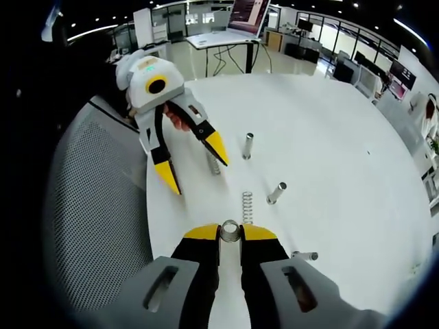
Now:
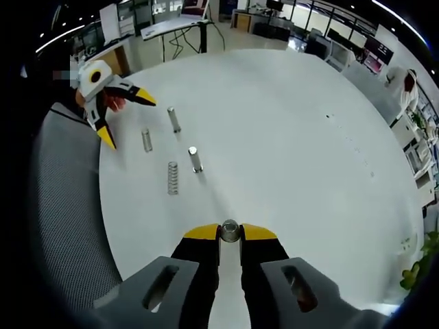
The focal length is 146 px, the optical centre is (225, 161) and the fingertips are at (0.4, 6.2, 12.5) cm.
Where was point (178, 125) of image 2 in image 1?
[249, 152]
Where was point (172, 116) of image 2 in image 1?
[248, 142]
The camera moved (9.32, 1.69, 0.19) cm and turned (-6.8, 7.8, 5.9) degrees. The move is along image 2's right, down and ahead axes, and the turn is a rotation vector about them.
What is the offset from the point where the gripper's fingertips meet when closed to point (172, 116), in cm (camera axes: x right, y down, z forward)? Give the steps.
Match in image 1: (248, 142)
Lens distortion: too large to triangulate
Estimated depth ≈ 23.3 cm
Right of the camera ≈ -9.2 cm
Down from the camera ≈ -8.0 cm
Offset = (right, down, depth) - fingertips = (-9.2, -8.0, 23.3) - (0.4, 6.2, 12.5) = (-9.6, -14.2, 10.8) cm
If I closed now, would that point be between the fingertips? no
